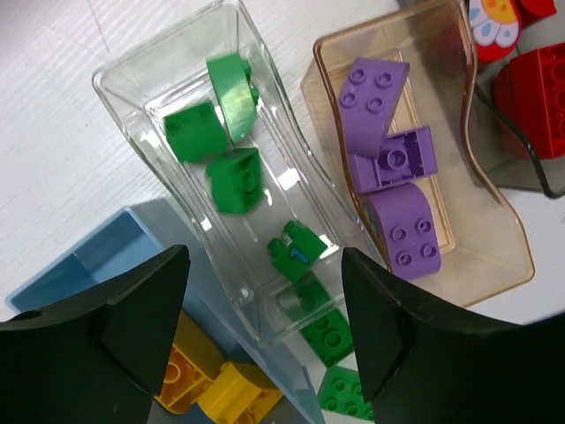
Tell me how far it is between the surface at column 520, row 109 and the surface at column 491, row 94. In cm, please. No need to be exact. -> 4
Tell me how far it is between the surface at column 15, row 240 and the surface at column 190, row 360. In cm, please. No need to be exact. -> 14
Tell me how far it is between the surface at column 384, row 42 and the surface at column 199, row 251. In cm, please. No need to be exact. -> 17
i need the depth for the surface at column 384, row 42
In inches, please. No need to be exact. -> 8
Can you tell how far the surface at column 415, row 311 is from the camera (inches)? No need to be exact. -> 3
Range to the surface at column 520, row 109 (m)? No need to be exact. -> 0.21
